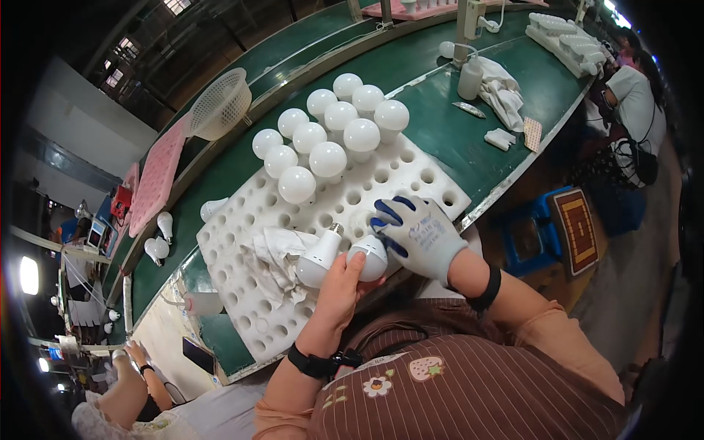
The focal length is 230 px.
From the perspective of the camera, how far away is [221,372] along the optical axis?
472 millimetres

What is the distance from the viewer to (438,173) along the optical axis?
0.411 meters

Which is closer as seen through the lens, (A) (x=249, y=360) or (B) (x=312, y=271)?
(B) (x=312, y=271)

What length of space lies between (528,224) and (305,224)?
105.2 centimetres

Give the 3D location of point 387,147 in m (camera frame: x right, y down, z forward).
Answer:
(0.070, -0.163, 0.442)

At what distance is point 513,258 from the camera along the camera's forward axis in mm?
911

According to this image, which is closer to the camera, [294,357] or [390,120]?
[294,357]

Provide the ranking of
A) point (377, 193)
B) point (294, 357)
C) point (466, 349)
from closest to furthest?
point (466, 349) → point (294, 357) → point (377, 193)

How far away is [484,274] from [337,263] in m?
0.222

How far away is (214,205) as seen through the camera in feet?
1.746

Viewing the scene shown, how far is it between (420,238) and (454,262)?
0.056 metres

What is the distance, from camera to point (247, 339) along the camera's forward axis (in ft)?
1.321

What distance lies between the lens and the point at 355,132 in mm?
371

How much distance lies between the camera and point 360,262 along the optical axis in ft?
1.044

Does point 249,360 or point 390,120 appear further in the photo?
point 249,360

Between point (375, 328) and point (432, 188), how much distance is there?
0.279m

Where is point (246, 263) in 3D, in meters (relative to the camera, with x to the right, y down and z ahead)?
(-0.223, 0.076, 0.428)

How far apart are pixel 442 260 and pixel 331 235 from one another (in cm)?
19.2

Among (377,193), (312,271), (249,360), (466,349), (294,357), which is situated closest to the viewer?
(466,349)

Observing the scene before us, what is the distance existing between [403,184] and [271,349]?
16.72 inches

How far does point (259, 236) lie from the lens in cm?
37.5

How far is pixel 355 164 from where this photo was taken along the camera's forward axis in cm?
44.5

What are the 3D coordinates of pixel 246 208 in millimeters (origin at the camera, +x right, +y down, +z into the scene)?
(-244, -42, 475)
